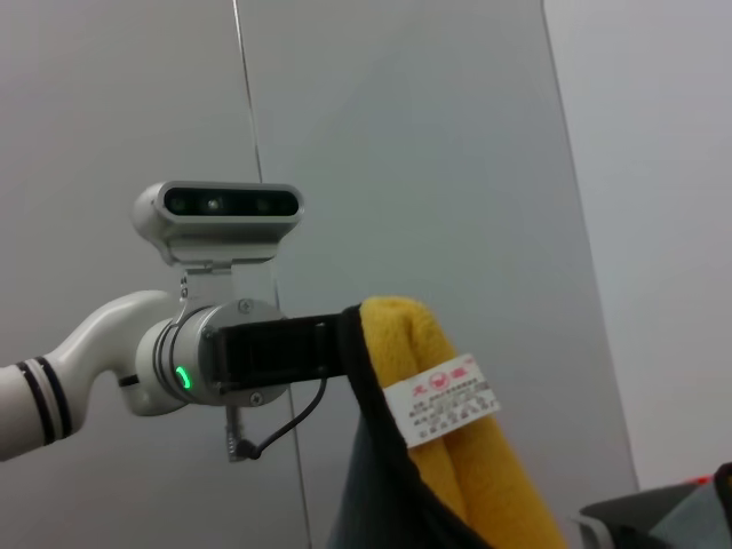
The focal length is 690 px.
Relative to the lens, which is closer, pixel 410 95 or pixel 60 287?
pixel 60 287

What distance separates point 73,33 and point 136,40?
65mm

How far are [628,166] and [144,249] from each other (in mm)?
553

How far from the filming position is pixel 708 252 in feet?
2.33

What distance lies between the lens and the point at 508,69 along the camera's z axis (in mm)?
907

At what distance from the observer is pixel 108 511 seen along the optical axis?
689 mm

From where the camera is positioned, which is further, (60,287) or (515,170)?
(515,170)

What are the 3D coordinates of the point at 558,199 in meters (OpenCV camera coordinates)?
(0.237, -0.098, 0.890)

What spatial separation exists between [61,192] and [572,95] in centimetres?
62.0

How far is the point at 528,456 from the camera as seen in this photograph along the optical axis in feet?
2.64

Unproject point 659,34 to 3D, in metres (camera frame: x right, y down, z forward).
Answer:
(0.304, -0.257, 0.745)

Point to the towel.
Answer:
[423,459]

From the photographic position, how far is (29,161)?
72.3cm

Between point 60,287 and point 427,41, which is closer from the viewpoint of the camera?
point 60,287

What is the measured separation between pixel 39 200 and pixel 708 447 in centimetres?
74.2

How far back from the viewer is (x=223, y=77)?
0.80 meters

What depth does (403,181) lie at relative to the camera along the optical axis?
83.8 cm

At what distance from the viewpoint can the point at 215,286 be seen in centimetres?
43.3
